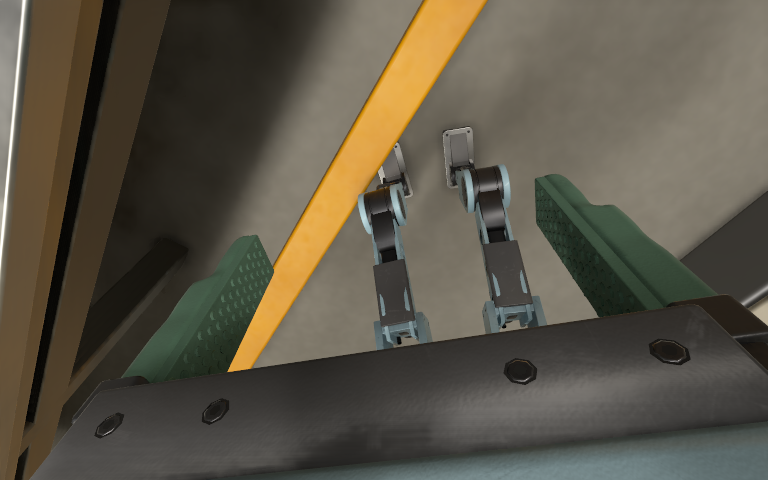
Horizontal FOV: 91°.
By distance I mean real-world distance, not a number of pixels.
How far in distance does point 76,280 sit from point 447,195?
1.01 meters

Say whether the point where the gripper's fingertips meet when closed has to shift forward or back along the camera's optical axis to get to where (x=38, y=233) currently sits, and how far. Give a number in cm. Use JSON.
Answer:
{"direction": "forward", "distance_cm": 23.2}

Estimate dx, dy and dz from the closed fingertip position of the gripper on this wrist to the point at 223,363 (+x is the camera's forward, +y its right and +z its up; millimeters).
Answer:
(-36, -54, -43)

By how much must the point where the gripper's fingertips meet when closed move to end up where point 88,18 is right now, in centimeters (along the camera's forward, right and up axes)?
(19.1, -27.5, 19.8)

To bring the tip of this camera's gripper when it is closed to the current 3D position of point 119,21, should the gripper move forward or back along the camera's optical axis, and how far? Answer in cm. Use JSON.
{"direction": "forward", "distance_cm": 26.7}

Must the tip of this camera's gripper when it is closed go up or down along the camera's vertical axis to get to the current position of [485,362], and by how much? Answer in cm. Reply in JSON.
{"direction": "down", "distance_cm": 2.4}

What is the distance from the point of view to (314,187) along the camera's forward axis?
1.29 metres

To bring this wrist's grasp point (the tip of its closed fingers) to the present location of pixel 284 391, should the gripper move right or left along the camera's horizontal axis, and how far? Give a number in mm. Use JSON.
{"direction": "left", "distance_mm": 21}

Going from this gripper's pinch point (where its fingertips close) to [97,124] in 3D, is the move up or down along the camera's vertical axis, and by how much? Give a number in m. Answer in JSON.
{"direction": "up", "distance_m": 0.143}

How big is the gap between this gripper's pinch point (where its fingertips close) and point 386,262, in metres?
0.59

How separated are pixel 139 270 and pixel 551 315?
5.092 ft

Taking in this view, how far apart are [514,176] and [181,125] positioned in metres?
1.09

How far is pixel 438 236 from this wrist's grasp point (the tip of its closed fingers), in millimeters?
1242

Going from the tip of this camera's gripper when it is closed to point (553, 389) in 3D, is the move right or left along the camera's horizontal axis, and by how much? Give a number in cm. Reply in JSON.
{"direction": "right", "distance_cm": 2.0}

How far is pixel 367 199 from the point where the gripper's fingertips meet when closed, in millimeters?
656

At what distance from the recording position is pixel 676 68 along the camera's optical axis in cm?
107.2

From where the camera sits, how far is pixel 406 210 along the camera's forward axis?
0.91 metres

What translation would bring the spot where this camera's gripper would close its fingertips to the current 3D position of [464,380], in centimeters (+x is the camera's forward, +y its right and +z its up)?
(-9.5, 0.8, -2.6)

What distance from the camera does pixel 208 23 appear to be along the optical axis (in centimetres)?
104.8

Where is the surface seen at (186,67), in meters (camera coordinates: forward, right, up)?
(1.108, -0.583, 0.509)
